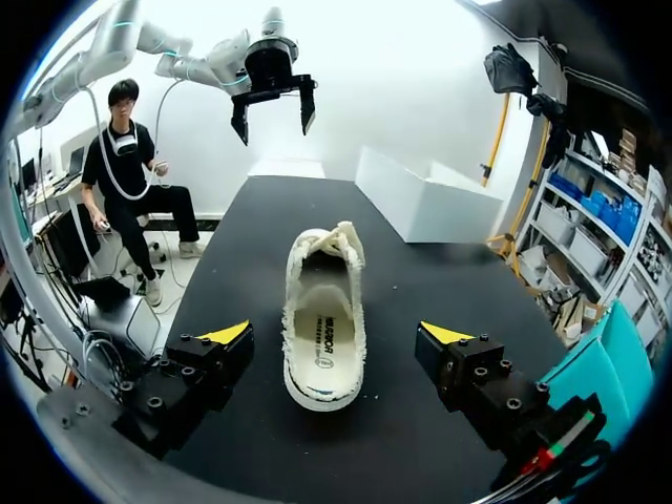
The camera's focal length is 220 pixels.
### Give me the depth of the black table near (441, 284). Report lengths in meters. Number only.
0.359

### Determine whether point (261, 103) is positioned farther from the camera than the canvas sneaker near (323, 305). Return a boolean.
True

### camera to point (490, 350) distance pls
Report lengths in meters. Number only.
0.062

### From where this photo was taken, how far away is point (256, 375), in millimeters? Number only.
190

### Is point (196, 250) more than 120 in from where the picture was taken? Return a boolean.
False

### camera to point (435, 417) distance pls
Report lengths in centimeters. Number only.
16.7

